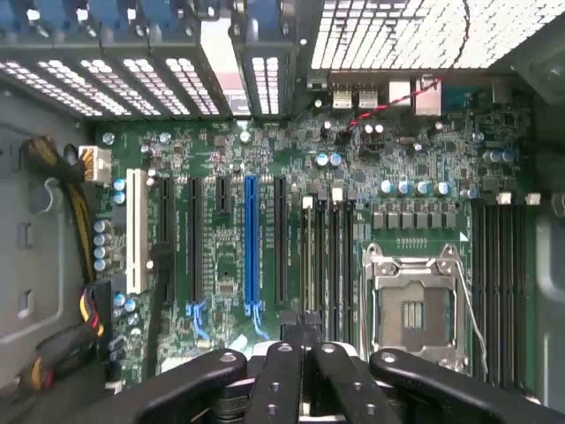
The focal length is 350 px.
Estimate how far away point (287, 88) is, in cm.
20.0
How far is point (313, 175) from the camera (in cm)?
25.4
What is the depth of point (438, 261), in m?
0.25
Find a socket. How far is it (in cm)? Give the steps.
Pixel: (415, 305)
Edge pixels: (373, 304), (465, 305)
Size in pixels = √((465 − 373)² + (305 − 304)²) = 92 px
True size ≈ 6.7 cm
Depth = focal length × true size ÷ size in pixels = 350 × 6.7 ÷ 92 = 25.5 cm
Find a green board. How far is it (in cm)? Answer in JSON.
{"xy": [221, 265], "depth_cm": 25.5}
